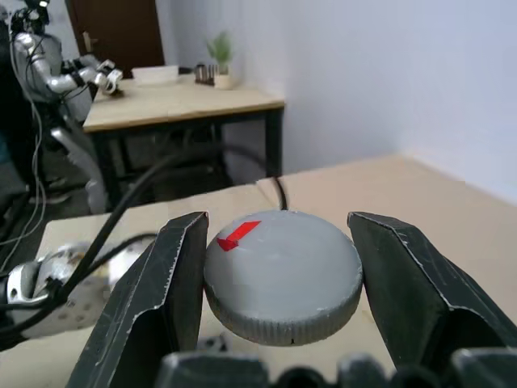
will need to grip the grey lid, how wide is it From the image, the width of the grey lid is estimated at 0.043 m.
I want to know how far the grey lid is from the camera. From the lens, the grey lid is about 0.086 m away.
